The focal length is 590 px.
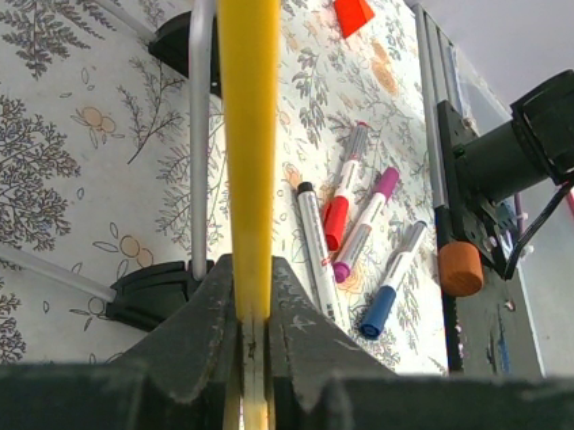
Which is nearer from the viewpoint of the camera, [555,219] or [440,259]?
[440,259]

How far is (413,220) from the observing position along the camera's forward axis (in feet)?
1.471

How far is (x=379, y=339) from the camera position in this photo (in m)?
0.337

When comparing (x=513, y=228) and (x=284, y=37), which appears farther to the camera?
(x=513, y=228)

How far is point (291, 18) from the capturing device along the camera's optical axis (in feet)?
1.476

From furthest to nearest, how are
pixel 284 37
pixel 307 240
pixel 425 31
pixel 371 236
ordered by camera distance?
pixel 425 31 → pixel 284 37 → pixel 371 236 → pixel 307 240

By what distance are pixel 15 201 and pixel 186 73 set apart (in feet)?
0.450

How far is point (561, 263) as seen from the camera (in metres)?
0.700

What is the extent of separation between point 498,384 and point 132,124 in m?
0.250

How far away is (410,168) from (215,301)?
407 millimetres

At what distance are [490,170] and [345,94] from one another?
0.538 ft

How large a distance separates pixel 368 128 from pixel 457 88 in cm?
31.8

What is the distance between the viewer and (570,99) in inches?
18.67

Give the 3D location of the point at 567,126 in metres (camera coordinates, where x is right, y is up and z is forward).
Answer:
(0.227, 0.072, 0.478)

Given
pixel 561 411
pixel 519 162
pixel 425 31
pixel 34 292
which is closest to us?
pixel 561 411

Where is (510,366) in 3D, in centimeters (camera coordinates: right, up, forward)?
(16.8, -11.4, 44.9)

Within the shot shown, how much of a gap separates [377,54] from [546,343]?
1.008ft

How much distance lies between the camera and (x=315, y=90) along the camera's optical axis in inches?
16.69

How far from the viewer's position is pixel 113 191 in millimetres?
238

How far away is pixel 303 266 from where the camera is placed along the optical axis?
1.031 ft

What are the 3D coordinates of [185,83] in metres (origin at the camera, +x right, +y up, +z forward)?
(-0.055, 0.071, 0.310)

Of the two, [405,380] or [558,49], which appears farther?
[558,49]

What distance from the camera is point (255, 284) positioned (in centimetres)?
9.4
